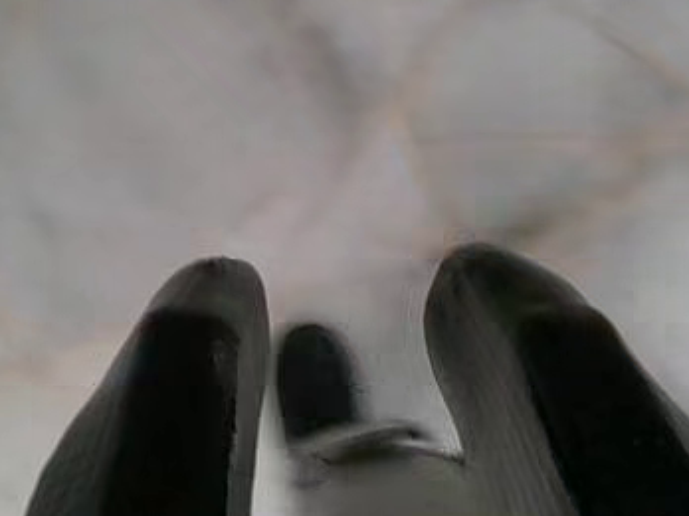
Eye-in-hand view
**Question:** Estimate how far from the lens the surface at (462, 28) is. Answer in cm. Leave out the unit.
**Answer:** 66.6

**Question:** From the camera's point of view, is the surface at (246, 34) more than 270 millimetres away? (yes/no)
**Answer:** yes

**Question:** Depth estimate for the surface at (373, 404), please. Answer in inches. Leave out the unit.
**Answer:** 25.1

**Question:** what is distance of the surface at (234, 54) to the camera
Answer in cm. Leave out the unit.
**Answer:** 65.6

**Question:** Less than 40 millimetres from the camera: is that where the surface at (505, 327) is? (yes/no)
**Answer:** no

